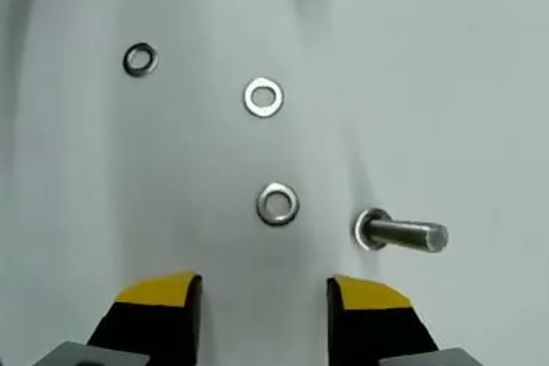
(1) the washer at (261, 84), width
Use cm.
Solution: 1.8cm.
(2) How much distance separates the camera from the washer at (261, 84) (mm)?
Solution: 155mm.
